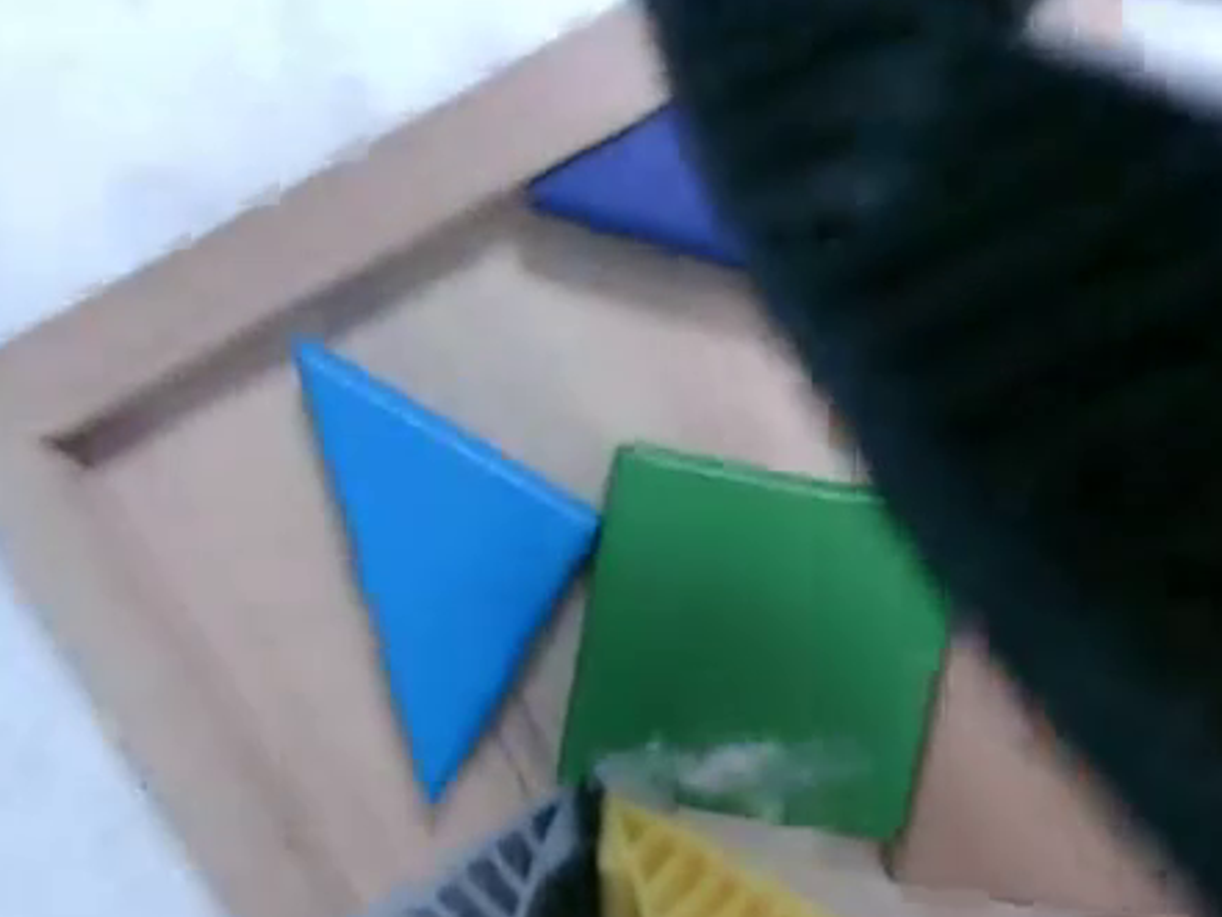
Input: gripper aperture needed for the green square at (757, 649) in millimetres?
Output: Close to 38 mm.
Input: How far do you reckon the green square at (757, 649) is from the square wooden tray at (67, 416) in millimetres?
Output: Best guess: 73 mm.
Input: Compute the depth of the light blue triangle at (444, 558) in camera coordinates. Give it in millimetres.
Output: It's roughly 129 mm from the lens.
